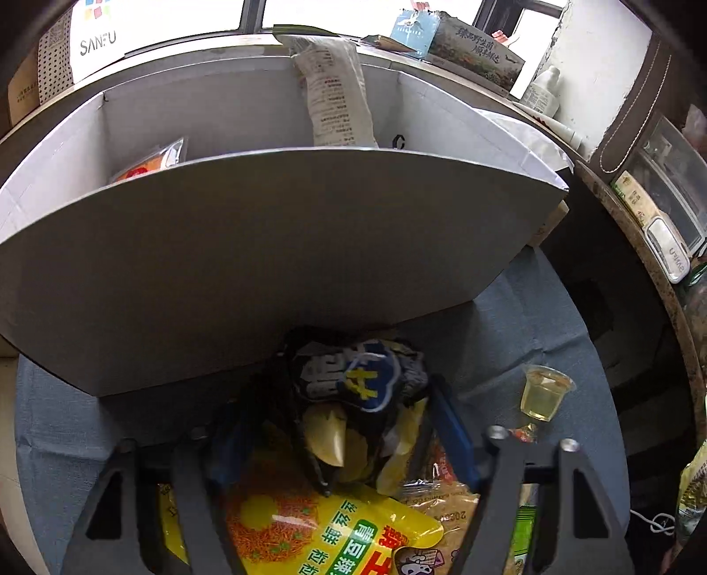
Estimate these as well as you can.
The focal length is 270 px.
So is the jelly cup @ column 546, row 392 further from the camera than 0.07 m, would you say? -> Yes
Tell me how much more distant point column 237, row 90 is than the orange packet @ column 150, row 164. I need it in meters. Round it. Tell me briefly. -> by 0.02 m
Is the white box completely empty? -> No, there are packets in it.
Distance of the white box @ column 265, row 247 from camera < 0.03 m? -> No
how far away is point column 401, row 415 from the camera in this shot
I need it in meters. Round it. Tell me briefly. -> Maybe 0.10 m.
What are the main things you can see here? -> Open white box, snack packets, small clear cup, gripper, bottle
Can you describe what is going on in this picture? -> A two-fingered gripper is at a dark black snack bag above other colourful packets on a blue-grey surface, with an open white box just beyond it.
